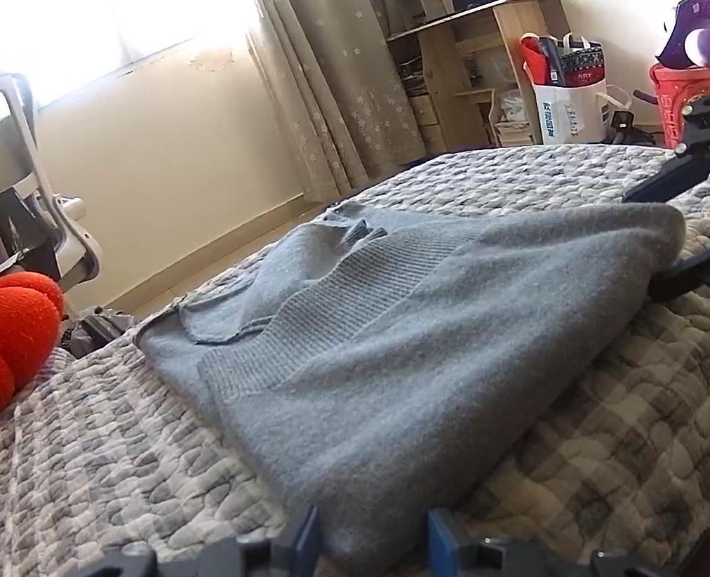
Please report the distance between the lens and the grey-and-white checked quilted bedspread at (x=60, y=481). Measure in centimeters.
Roughly 28.2 centimeters.
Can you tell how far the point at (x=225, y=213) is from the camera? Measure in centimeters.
Roughly 246.8 centimeters.
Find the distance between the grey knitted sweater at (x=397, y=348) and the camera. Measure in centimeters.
Roughly 22.3 centimeters.
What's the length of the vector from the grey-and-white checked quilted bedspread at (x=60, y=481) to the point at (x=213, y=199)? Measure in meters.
Roughly 2.273 meters.
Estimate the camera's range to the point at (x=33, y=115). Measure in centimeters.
Roughly 110.3 centimeters.
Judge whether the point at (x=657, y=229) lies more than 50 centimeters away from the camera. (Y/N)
N.
